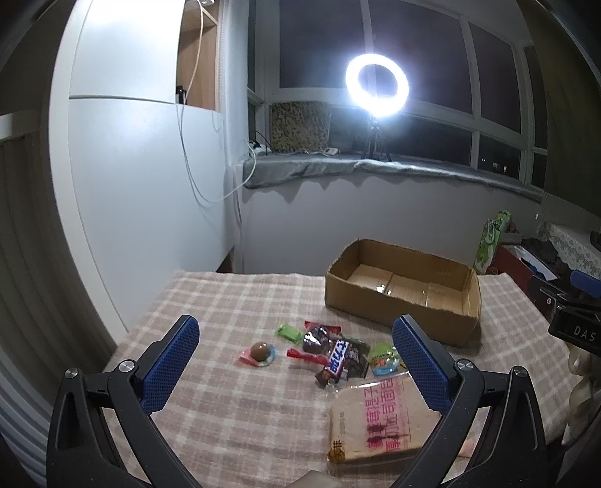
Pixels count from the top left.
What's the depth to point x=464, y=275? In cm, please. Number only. 37.2
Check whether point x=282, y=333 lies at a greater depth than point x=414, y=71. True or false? false
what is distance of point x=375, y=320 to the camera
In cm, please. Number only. 33.9
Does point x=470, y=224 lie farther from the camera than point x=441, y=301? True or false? true
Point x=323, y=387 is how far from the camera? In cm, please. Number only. 24.4
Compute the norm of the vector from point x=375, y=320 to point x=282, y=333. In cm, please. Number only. 14.7
